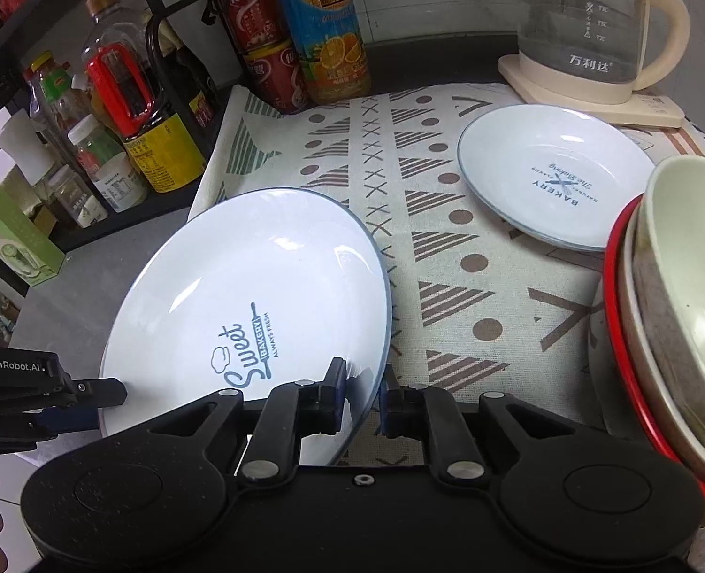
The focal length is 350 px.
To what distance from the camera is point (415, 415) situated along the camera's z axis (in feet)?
0.304

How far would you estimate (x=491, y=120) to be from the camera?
0.819 ft

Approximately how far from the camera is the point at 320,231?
0.187m

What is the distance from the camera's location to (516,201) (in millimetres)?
230

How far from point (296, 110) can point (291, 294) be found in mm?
298

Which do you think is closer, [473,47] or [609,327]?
[609,327]

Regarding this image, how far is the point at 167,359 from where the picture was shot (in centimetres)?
19.1

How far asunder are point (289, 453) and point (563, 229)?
8.91 inches

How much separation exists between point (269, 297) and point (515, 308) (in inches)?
5.62

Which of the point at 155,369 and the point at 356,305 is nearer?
the point at 356,305

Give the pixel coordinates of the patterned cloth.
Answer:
(447, 256)

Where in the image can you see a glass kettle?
(588, 36)

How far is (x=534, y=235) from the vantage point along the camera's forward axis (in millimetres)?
190

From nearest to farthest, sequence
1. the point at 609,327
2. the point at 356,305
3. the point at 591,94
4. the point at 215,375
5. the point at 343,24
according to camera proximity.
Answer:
the point at 609,327 < the point at 356,305 < the point at 215,375 < the point at 591,94 < the point at 343,24

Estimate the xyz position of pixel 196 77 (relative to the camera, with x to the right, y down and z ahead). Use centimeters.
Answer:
(-17.6, -23.3, 31.2)

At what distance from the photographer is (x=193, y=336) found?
0.650 ft

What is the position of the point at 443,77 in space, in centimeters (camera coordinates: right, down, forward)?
(10.6, -24.7, 35.0)

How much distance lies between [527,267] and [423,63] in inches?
12.42

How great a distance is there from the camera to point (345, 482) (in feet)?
0.180
